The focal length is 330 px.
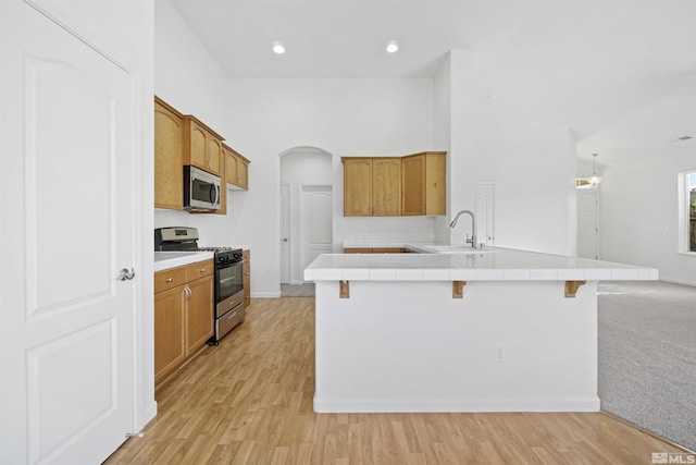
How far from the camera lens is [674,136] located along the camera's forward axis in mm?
6445

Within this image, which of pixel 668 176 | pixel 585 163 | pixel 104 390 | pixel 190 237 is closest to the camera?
pixel 104 390

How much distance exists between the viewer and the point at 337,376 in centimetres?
207

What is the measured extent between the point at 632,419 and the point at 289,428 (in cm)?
200

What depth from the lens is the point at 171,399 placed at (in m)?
2.23

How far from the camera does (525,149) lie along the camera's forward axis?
6.80 meters

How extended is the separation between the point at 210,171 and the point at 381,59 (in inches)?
114

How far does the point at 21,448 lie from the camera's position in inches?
48.8

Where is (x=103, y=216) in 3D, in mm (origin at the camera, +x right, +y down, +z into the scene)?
(-1197, -80, 1638)

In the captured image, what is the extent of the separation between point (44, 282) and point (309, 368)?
1876mm

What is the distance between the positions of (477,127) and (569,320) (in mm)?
5576

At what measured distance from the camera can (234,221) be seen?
5418mm

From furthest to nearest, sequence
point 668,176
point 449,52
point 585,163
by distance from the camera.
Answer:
point 585,163 > point 668,176 > point 449,52

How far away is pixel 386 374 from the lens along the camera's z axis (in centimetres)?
206

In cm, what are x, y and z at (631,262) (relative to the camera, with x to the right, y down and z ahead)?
(680, 73, 802)

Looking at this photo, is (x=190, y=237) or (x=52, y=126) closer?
(x=52, y=126)

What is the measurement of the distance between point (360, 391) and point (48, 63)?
222 centimetres

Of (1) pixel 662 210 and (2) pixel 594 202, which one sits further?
(2) pixel 594 202

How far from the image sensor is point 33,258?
4.23ft

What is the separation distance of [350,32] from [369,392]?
4.01m

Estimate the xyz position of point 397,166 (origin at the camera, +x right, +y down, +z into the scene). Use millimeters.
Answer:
(758, -1016, 5117)

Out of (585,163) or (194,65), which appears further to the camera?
(585,163)

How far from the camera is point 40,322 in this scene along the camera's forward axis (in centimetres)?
130
